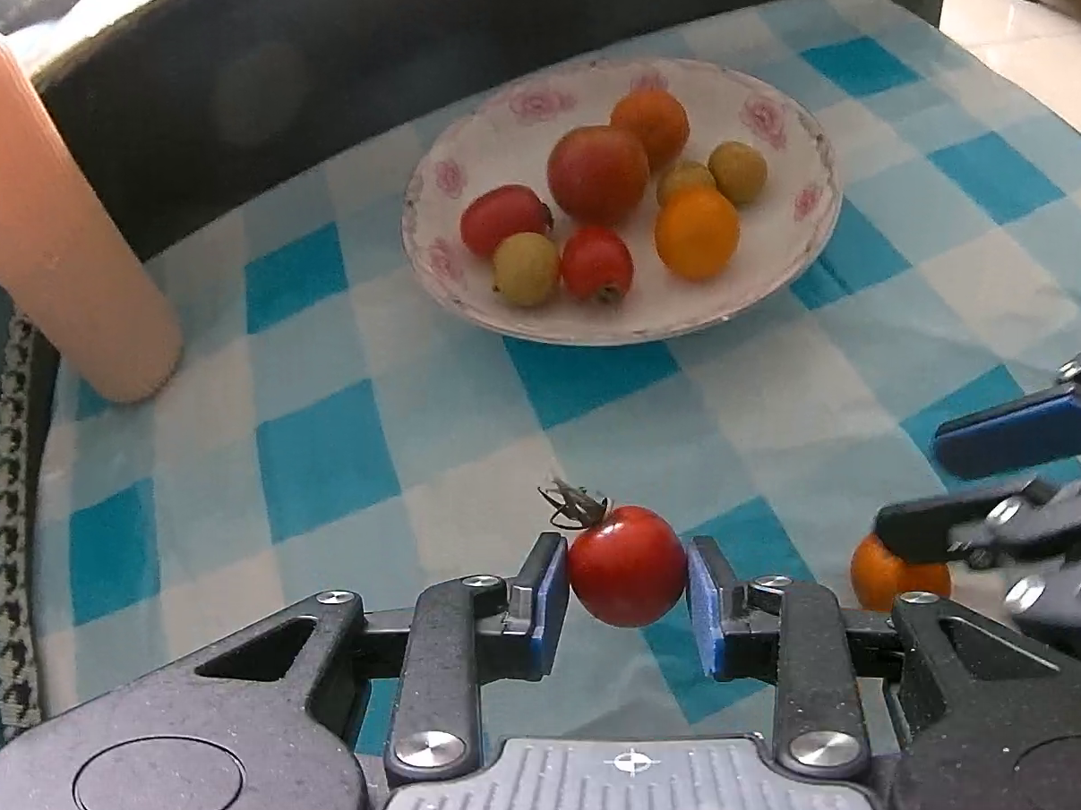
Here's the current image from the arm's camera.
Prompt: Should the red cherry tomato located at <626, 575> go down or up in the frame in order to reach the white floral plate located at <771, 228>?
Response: up

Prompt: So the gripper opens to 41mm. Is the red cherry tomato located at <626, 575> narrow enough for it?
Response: yep

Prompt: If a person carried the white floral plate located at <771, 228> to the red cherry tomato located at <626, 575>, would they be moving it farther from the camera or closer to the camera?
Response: closer

